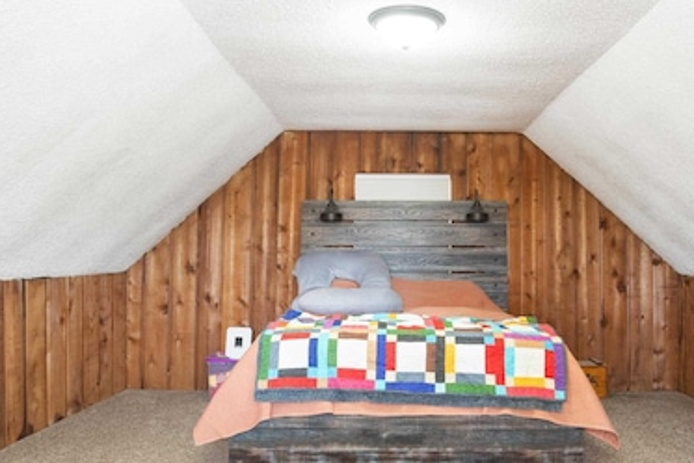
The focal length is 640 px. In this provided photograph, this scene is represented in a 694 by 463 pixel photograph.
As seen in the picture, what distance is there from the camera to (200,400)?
170 inches

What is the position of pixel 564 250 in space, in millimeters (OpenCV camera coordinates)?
(1607, 140, 4620)

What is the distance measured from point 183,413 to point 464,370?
2103 mm

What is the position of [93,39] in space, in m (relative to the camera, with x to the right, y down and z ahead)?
(-0.86, -0.65, 2.32)

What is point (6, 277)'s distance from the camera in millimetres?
3427

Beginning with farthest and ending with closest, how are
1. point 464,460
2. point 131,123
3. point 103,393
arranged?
point 103,393 → point 131,123 → point 464,460

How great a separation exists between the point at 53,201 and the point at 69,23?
1205 mm

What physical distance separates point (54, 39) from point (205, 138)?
5.49 feet

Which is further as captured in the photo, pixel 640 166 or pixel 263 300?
pixel 263 300

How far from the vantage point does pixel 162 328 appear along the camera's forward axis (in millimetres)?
4738

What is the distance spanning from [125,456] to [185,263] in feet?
6.19

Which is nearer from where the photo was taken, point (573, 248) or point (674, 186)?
point (674, 186)

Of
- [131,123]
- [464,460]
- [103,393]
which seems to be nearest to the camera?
[464,460]

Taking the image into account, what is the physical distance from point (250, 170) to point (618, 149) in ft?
8.41

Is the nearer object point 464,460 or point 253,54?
point 464,460

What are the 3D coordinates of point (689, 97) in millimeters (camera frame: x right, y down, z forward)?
(1437, -560, 2637)

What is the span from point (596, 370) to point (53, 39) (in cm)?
363

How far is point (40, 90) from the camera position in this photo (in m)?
2.33

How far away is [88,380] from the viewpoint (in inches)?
167

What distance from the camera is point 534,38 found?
9.13 feet

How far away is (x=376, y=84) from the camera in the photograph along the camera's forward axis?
3566 mm

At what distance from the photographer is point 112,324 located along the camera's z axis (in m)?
4.62

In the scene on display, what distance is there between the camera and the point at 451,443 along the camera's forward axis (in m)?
2.53
